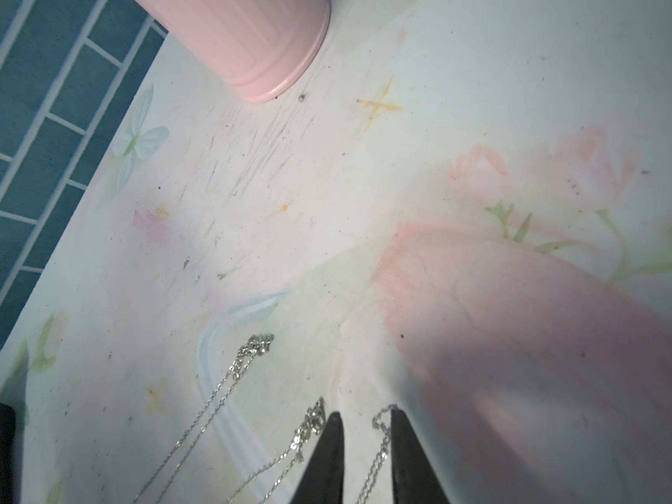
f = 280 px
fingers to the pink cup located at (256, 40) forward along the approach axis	13.8 cm
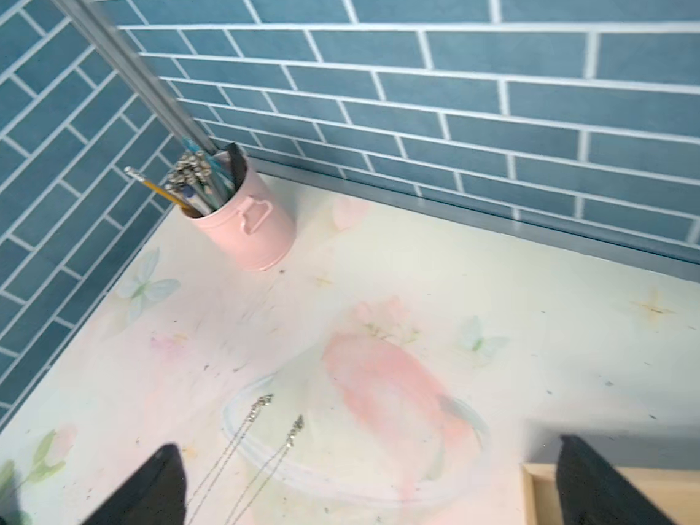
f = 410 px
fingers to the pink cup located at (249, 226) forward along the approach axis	36.0 cm
